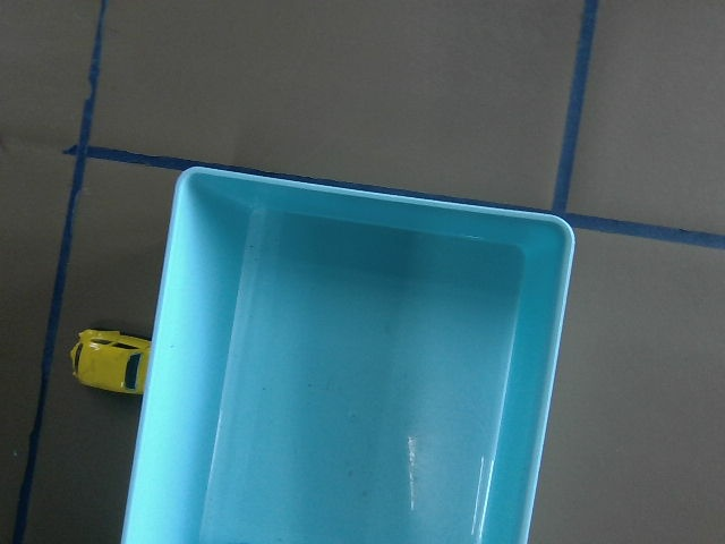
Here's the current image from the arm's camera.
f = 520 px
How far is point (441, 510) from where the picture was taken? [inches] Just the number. 15.8
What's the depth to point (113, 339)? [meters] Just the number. 0.428
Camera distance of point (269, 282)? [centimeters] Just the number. 42.9
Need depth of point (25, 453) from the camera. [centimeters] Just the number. 46.2
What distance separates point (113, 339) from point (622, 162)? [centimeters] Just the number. 42.2
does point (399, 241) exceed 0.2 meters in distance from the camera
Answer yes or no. Yes
